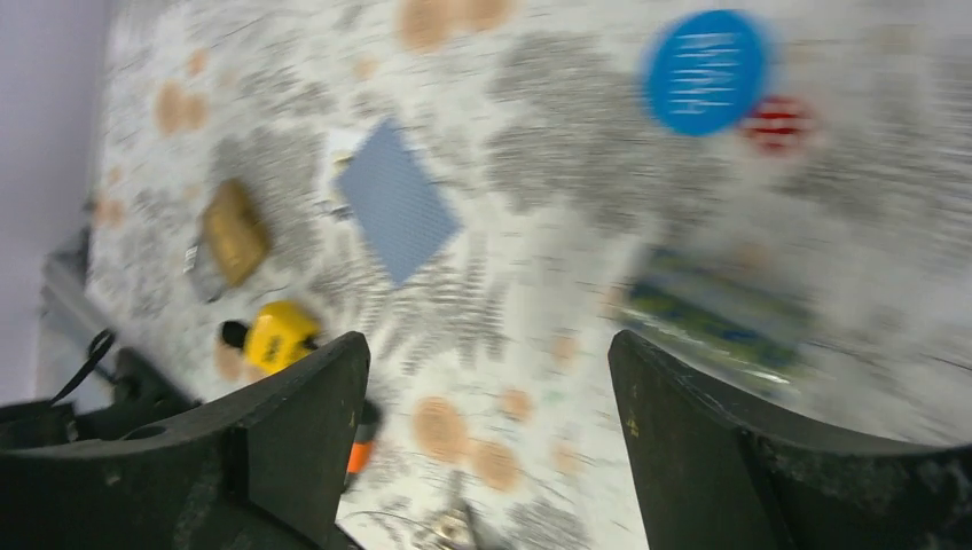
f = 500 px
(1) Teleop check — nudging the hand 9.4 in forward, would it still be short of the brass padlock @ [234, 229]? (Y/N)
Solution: N.
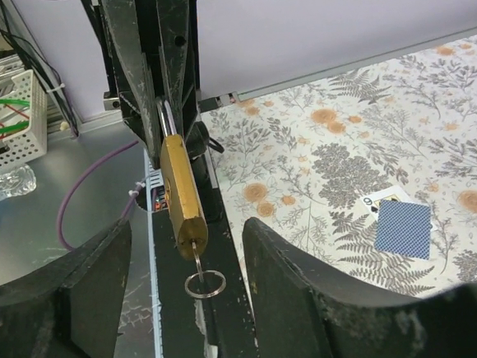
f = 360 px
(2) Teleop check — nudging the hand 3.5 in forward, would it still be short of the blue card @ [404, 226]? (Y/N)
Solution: Y.
